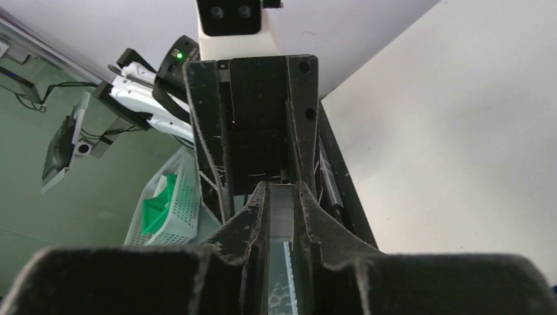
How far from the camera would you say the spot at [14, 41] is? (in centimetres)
62.8 cm.

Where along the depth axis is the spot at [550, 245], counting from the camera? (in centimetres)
29.7 cm.

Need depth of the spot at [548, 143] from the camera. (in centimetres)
34.2 cm.

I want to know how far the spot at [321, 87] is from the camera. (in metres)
0.792 m.

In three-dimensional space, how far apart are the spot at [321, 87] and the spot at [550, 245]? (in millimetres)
586 mm.

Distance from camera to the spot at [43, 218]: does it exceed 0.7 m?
Yes.

